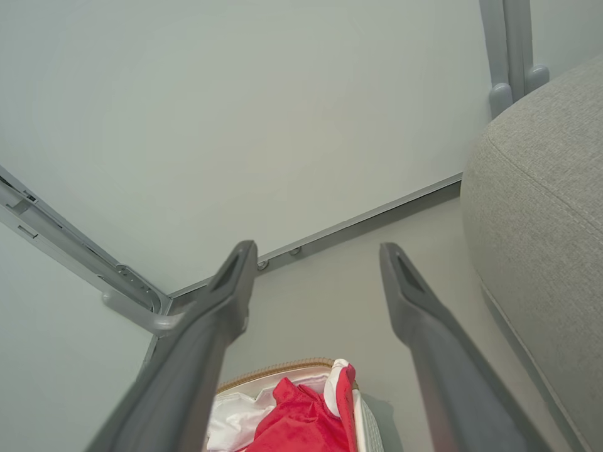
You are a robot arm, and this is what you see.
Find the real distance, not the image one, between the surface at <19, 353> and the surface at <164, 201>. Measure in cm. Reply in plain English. distance from the surface at <19, 353> to the surface at <164, 201> is roughly 37.5 centimeters
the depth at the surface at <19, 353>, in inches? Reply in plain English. Seen from the camera, the surface at <19, 353> lies at a depth of 20.5 inches.
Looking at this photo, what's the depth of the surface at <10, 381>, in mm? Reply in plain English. In camera coordinates, the surface at <10, 381> has a depth of 496 millimeters.
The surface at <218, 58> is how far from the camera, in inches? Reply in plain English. The camera sees the surface at <218, 58> at a depth of 20.4 inches.
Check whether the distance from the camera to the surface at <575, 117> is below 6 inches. no
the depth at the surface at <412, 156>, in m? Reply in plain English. The range from the camera to the surface at <412, 156> is 0.636 meters.
